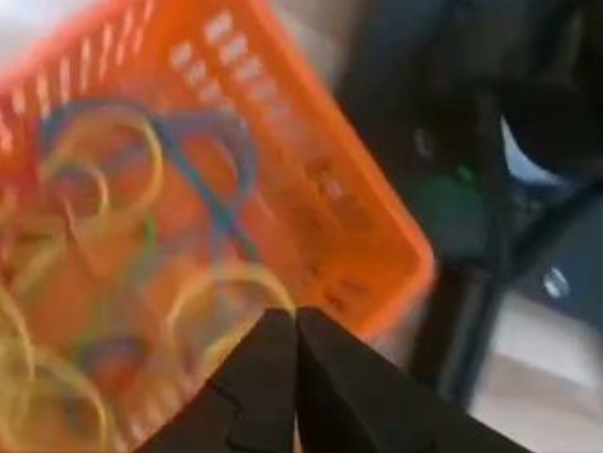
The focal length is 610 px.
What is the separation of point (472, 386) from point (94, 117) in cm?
16.7

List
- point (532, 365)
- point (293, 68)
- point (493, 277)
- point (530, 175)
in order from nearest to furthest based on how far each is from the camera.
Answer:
point (293, 68)
point (530, 175)
point (493, 277)
point (532, 365)

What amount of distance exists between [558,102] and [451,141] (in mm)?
44

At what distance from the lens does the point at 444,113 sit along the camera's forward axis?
0.672 ft

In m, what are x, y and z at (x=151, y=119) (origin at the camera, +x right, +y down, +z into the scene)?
(-0.049, -0.035, 0.194)

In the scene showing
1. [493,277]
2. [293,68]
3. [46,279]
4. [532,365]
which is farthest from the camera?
[532,365]

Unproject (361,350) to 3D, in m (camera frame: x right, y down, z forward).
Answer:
(0.008, 0.018, 0.089)

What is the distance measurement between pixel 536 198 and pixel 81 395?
0.18 metres

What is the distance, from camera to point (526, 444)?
282 mm

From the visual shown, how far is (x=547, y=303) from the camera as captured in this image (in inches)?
9.83

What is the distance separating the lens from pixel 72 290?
18.6 centimetres

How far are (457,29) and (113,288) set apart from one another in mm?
133

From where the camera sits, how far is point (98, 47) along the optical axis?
0.16 metres

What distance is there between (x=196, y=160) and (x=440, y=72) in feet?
0.27

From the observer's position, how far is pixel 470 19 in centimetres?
18.7

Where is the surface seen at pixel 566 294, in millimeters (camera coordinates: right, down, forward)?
(103, 27, 253)

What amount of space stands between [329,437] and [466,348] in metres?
0.17

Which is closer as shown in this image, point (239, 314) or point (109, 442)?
point (109, 442)

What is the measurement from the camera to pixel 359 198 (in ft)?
0.59

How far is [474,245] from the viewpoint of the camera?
0.23 metres

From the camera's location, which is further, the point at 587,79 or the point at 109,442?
the point at 109,442

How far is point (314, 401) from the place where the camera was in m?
0.09

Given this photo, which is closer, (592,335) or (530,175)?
(530,175)
